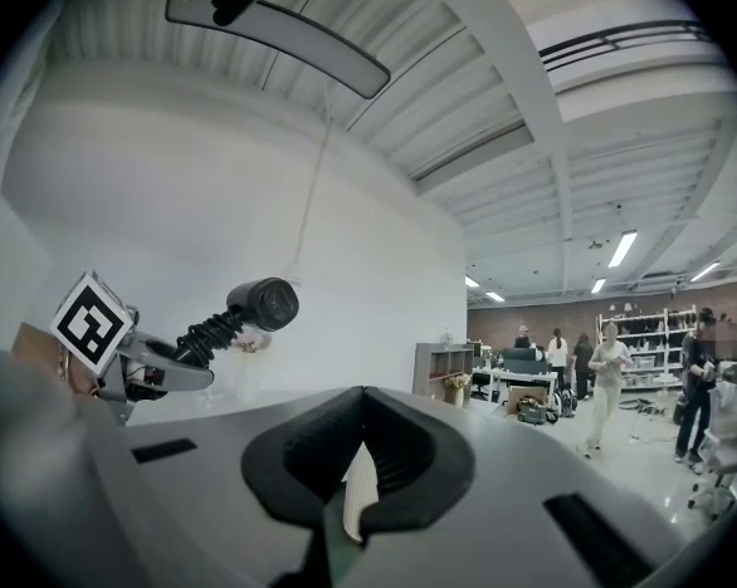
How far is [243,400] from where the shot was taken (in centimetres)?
63.6

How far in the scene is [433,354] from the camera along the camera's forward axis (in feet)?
4.719

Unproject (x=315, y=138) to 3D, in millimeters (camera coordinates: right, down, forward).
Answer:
(-374, -1095, 1102)

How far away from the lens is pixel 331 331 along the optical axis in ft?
3.449

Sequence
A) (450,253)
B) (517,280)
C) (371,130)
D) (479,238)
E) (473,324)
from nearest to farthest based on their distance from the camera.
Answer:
(371,130) < (450,253) < (479,238) < (517,280) < (473,324)

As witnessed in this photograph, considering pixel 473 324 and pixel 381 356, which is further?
pixel 473 324

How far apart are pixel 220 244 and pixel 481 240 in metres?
3.147

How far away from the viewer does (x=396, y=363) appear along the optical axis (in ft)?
4.391

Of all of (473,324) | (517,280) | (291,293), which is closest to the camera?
(291,293)

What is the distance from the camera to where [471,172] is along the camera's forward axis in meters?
1.312

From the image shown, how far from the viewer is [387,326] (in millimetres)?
1321

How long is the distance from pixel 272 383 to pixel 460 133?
2.100 metres

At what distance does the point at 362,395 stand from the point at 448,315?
1940 millimetres

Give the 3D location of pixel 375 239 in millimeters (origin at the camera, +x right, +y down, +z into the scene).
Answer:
(49, -393, 1338)

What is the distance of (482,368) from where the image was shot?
339.7 centimetres

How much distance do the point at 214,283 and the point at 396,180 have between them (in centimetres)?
162.7

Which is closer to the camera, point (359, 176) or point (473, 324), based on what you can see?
point (359, 176)

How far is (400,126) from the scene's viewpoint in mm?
1177

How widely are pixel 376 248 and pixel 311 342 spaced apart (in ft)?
2.550

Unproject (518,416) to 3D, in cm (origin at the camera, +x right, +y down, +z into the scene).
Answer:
(260.9, 211.4, 243.6)

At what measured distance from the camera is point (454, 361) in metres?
1.648

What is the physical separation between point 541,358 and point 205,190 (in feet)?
15.410

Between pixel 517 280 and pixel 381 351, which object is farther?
pixel 517 280
